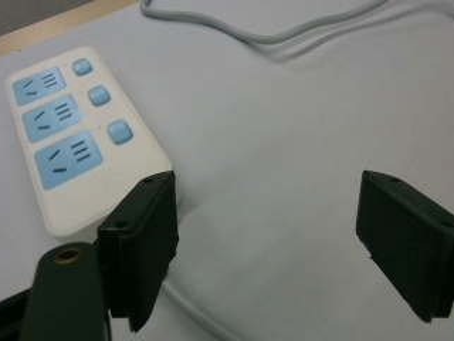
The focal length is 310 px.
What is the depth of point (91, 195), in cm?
16.3
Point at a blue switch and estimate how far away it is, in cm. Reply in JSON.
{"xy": [118, 130], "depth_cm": 19.0}
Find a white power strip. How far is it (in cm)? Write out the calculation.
Location: (92, 151)
Edges: (28, 161), (140, 116)
Size in pixels = √((140 - 28)² + (161 - 116)²) = 121 px
Physical size ≈ 7.0 cm
Distance = focal length · physical size / size in pixels = 310 · 7.0 / 121 = 17.9 cm
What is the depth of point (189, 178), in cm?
20.2
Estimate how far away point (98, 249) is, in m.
0.07
